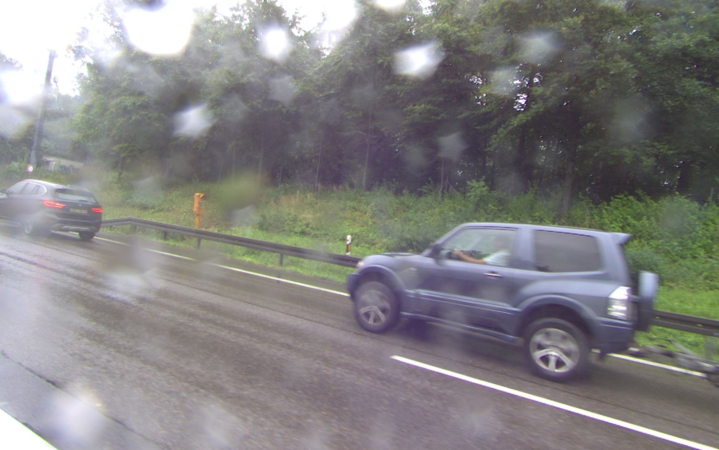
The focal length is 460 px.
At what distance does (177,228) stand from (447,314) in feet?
44.6

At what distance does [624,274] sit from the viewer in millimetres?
5470

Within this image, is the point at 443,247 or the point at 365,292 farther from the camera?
the point at 443,247

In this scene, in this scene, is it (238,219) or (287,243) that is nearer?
(287,243)

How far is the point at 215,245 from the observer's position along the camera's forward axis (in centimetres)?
1644

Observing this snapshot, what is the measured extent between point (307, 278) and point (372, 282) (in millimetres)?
1842

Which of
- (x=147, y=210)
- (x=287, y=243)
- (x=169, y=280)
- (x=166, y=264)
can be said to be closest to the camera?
(x=169, y=280)

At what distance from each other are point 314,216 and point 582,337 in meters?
13.5

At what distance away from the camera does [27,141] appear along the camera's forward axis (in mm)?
59494

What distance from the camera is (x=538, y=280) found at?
5.73 meters

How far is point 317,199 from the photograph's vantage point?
849 inches

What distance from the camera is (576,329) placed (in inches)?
214

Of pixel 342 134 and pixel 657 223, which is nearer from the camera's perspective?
pixel 657 223

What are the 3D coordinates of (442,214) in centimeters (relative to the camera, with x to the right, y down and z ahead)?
(314, -39, 1727)

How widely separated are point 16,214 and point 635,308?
51.8ft

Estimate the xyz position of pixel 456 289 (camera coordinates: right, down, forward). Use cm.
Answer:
(134, 85, 630)

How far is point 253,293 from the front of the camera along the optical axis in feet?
28.6

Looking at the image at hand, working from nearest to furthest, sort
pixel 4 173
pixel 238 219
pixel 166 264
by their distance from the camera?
pixel 166 264 → pixel 238 219 → pixel 4 173

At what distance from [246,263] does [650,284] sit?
1160cm

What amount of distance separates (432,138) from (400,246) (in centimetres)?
625

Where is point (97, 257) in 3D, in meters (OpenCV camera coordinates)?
(-6.17, 0.74, 10.79)

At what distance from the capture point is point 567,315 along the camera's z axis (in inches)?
215

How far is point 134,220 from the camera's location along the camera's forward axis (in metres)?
18.7
